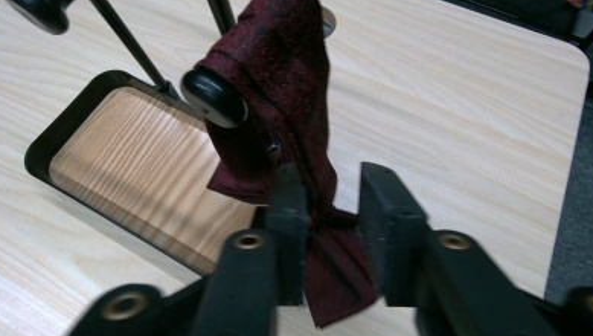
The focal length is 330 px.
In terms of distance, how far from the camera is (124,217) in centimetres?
24.1

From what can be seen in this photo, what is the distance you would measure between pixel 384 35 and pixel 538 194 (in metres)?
0.189

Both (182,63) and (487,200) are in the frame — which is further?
(182,63)

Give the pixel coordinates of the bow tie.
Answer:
(287, 101)

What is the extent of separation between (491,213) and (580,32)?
47.49 inches

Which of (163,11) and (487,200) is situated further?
(163,11)

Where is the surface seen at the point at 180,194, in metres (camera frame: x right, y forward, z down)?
(-0.086, 0.247, 0.020)

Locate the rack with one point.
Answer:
(212, 98)

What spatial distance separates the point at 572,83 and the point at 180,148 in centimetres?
34.3

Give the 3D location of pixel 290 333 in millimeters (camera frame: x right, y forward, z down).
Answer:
(-4, 216, 108)

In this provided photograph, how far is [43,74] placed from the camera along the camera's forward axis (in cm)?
30.3

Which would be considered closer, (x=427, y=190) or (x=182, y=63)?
(x=427, y=190)

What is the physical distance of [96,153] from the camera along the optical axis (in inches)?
10.29

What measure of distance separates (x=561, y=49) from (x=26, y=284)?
0.481 meters

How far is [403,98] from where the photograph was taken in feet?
0.931

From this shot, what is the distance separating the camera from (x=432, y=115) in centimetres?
27.7

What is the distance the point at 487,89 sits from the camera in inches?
11.26

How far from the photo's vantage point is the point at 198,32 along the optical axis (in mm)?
318

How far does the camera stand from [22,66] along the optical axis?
30.7cm
